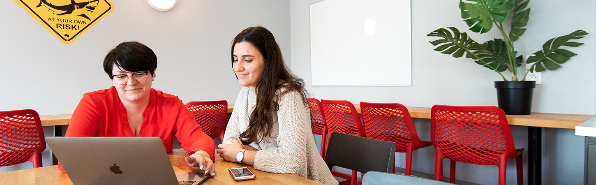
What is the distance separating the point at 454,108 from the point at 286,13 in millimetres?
3128

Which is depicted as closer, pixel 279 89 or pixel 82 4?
pixel 279 89

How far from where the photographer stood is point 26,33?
294cm

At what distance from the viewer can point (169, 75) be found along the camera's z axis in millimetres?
3719

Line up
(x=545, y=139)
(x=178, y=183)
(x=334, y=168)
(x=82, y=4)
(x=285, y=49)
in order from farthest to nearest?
(x=285, y=49) → (x=334, y=168) → (x=82, y=4) → (x=545, y=139) → (x=178, y=183)

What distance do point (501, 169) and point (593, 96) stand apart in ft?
3.57

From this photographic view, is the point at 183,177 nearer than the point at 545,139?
Yes

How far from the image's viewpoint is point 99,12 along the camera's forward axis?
130 inches

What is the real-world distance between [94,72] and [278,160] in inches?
112

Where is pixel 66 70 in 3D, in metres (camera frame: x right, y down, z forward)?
(-2.11, -0.20, 3.15)

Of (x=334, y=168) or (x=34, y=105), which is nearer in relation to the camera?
(x=34, y=105)

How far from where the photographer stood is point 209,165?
1.12 meters

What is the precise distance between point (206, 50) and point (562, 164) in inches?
140

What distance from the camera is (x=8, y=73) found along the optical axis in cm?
285

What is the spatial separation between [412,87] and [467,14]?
114 centimetres

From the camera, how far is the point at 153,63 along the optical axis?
1.47m

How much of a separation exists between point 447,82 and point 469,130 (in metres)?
1.08

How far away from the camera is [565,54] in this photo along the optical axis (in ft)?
8.35

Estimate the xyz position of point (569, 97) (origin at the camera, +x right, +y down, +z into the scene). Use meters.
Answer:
(2.07, 0.04, 2.63)

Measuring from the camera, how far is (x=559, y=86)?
8.74 feet

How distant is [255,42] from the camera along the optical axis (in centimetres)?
133

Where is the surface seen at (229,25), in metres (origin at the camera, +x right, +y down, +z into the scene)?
(-0.84, -0.83, 4.27)

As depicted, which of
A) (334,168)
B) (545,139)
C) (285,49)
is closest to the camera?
(545,139)
